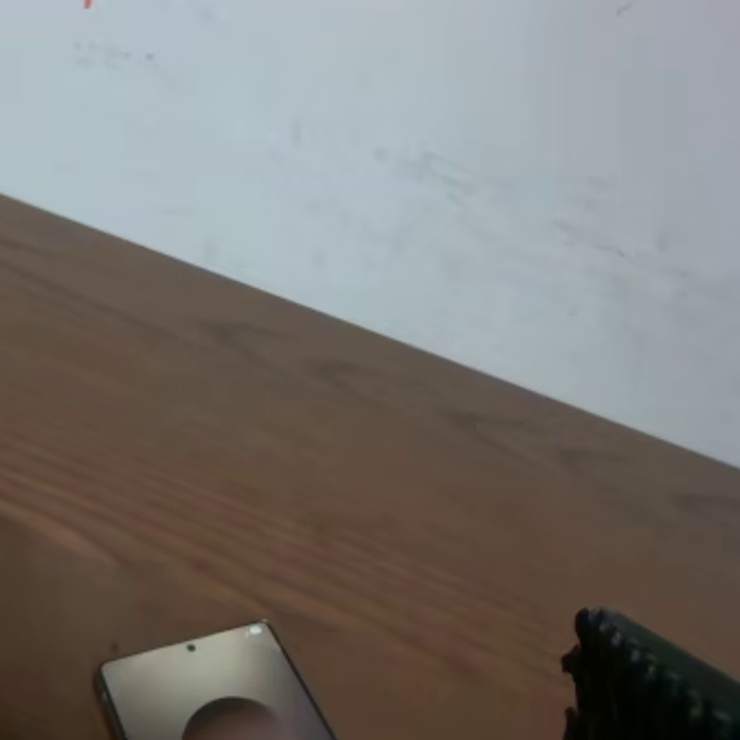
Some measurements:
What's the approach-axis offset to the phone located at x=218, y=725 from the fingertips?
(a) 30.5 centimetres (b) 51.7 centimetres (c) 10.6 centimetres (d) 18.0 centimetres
c
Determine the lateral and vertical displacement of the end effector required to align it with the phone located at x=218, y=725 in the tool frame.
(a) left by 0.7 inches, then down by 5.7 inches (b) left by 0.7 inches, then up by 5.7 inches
a
